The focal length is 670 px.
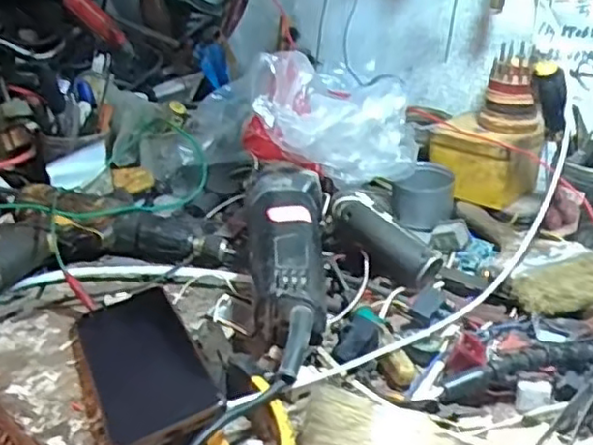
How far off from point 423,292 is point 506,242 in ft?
0.445

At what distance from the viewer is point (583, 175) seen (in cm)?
64.3

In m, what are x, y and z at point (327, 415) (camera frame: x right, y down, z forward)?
(0.019, 0.116, 0.402)

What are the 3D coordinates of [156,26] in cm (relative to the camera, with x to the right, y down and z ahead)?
(-19.4, -27.1, 91.8)

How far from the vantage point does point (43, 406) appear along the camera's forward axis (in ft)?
1.489

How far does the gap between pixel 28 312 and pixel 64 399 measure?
0.121 meters

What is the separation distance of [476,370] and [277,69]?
12.21 inches

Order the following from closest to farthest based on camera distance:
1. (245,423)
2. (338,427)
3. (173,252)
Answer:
(338,427), (245,423), (173,252)

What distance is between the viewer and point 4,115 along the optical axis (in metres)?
0.760

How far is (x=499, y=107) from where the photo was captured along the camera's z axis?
2.317 ft

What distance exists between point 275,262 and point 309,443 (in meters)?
0.160

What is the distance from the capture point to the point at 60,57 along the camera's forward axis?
0.870 m

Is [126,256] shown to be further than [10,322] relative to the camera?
Yes

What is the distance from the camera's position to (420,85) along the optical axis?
82.7 cm

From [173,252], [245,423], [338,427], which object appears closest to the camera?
[338,427]

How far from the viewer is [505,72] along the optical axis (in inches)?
27.24

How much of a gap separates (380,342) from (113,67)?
0.570 metres

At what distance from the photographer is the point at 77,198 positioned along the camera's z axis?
0.638 m

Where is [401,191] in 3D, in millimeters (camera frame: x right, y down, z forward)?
(107, -32, 685)

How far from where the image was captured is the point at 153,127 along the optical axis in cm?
74.8

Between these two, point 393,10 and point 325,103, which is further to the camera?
point 393,10

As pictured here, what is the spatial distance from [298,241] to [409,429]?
18.4 cm

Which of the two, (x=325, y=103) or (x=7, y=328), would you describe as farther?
(x=325, y=103)
